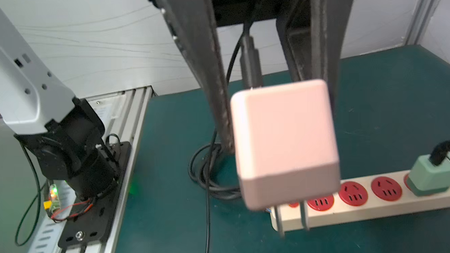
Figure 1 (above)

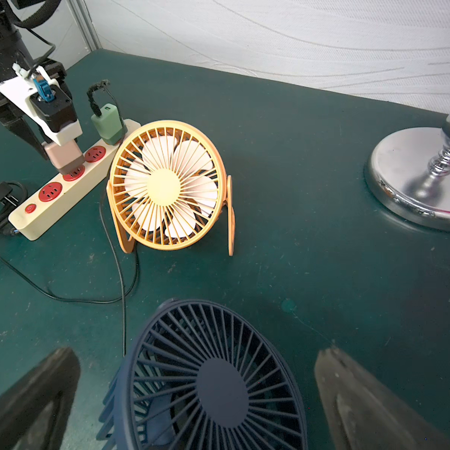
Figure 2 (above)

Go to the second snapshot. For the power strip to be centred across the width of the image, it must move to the right.
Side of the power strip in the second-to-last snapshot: right.
